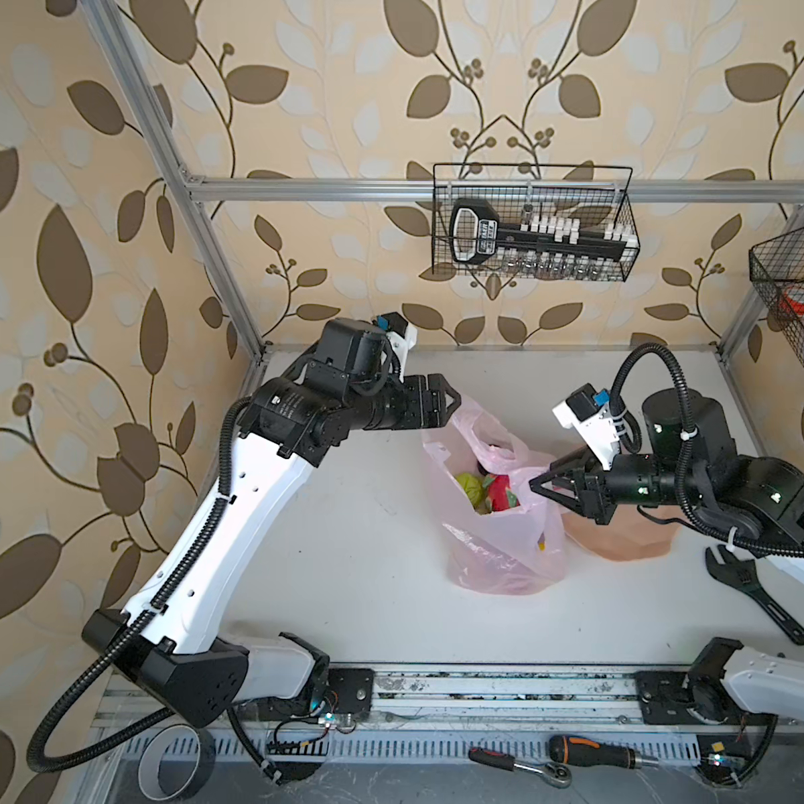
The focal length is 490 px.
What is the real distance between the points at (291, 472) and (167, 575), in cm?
12.6
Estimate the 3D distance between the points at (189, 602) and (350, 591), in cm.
99.0
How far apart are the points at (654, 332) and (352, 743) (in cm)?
105.1
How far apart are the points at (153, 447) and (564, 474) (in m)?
0.744
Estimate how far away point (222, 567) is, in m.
0.404
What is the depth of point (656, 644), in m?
0.812
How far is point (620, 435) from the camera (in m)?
0.548
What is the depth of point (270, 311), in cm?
117.3
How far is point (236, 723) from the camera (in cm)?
72.9
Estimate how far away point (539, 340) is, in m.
1.246
